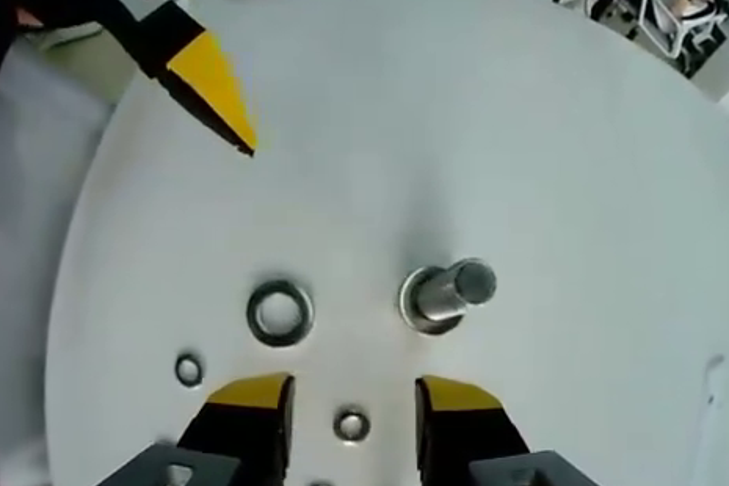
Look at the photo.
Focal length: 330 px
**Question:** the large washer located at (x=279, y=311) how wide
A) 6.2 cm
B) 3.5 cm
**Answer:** B)

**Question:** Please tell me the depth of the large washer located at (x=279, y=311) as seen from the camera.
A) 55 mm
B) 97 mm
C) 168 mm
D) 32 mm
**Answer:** C)

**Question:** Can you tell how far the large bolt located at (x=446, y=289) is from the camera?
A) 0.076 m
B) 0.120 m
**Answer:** B)

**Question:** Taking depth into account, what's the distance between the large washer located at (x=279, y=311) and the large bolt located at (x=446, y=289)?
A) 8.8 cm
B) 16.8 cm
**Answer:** A)

